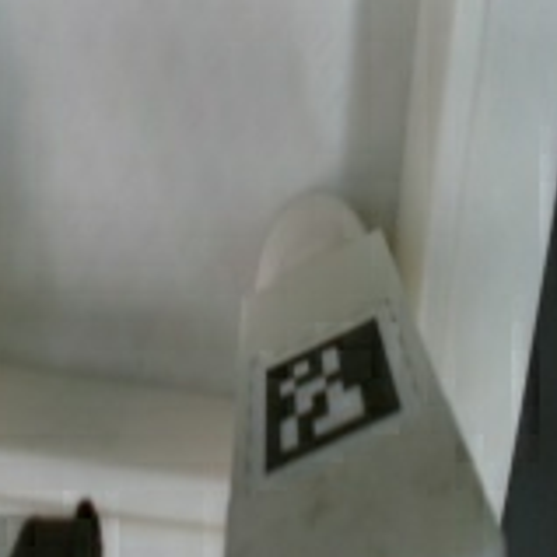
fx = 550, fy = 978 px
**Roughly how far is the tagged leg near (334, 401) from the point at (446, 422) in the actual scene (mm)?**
18 mm.

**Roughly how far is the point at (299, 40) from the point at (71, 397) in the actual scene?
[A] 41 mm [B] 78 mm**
[B] 78 mm

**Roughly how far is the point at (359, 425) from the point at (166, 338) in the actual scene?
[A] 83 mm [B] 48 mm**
[A] 83 mm

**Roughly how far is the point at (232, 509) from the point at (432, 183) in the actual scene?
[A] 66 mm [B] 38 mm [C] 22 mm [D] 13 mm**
[A] 66 mm

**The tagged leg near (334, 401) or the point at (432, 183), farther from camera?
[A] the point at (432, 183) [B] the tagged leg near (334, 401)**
[A] the point at (432, 183)

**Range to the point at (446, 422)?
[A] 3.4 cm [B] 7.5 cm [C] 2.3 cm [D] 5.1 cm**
[B] 7.5 cm

